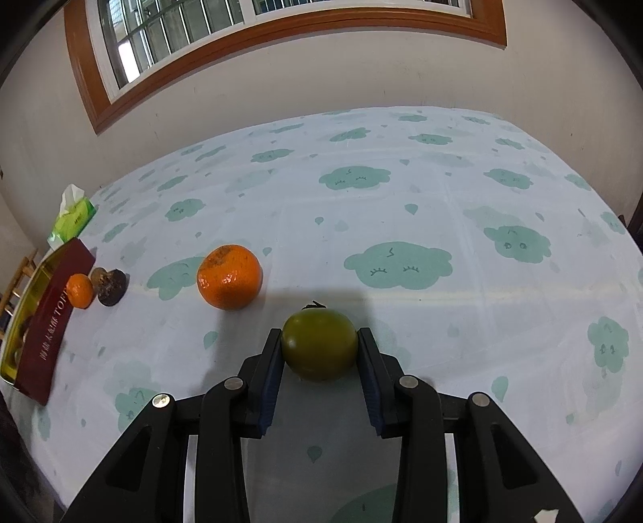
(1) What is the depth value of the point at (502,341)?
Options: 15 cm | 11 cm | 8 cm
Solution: 11 cm
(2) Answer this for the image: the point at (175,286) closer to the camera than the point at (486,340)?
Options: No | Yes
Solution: No
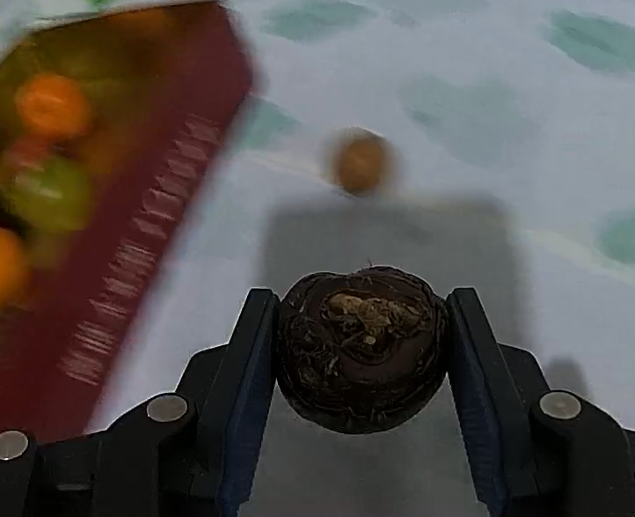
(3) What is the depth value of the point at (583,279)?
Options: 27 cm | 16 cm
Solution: 16 cm
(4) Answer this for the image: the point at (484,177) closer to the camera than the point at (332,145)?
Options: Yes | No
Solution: Yes
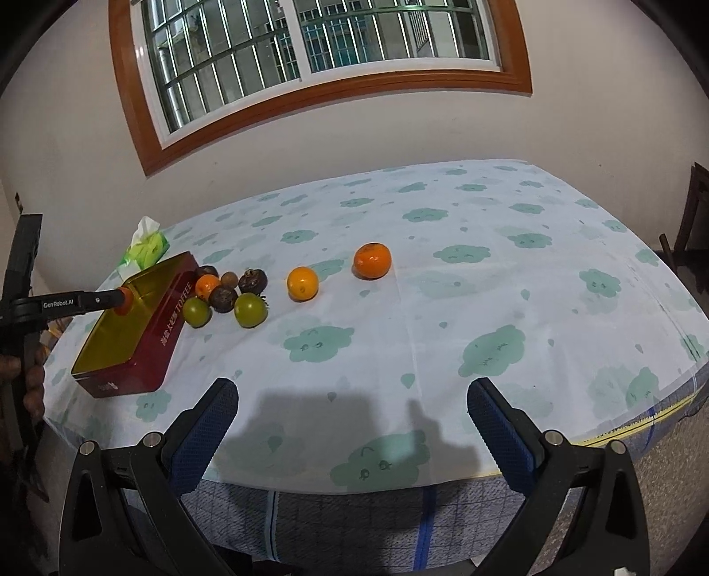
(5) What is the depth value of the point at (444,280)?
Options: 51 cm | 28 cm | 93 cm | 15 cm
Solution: 28 cm
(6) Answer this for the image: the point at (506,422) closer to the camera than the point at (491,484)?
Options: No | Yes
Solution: Yes
